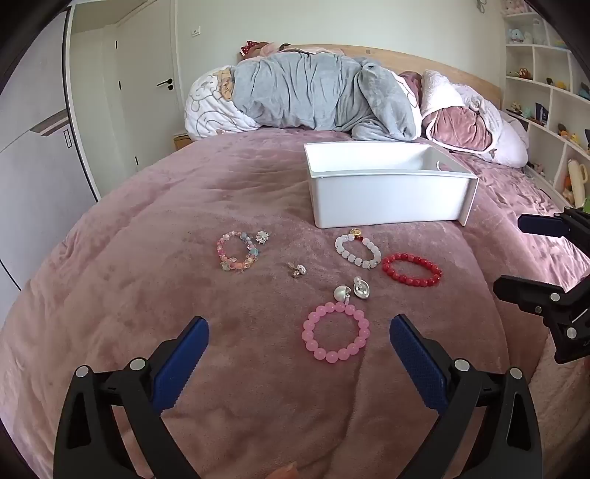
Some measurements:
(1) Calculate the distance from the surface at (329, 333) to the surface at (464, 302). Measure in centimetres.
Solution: ~17.1 centimetres
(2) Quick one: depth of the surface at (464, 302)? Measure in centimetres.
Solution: ~21.4 centimetres
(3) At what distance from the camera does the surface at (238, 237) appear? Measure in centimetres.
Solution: ~34.2 centimetres
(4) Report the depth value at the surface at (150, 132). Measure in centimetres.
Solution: ~166.5 centimetres
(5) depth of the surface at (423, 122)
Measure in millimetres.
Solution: ~764 millimetres
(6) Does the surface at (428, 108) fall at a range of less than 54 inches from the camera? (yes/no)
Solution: yes
